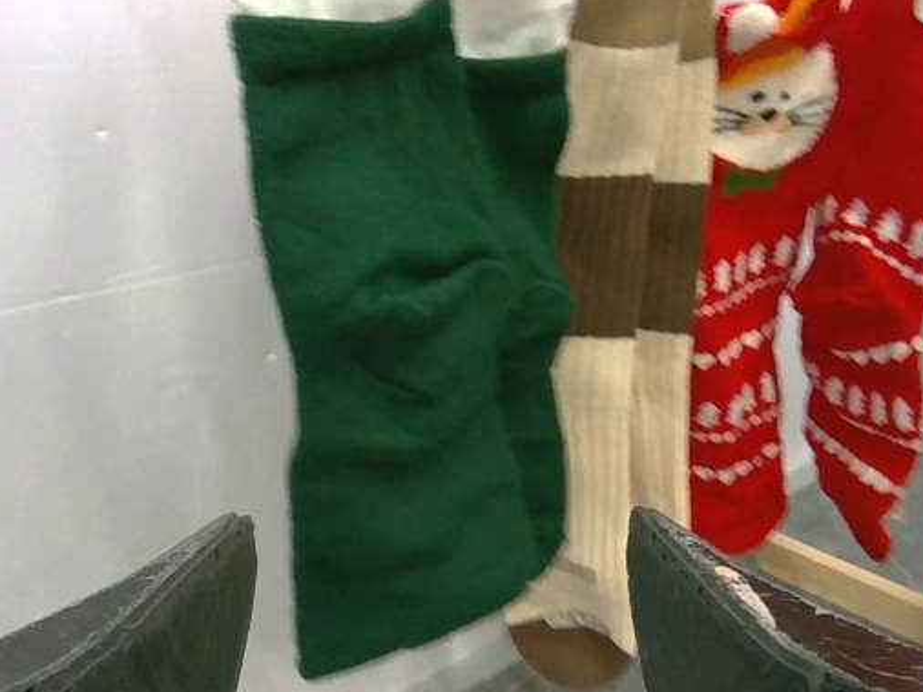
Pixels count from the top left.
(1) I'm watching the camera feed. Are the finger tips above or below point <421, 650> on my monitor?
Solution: Above.
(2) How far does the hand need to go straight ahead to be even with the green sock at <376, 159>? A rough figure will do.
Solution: Approx. 9 cm.
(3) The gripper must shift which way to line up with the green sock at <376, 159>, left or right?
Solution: Left!
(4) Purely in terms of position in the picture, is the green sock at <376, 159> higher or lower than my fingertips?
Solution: Higher.
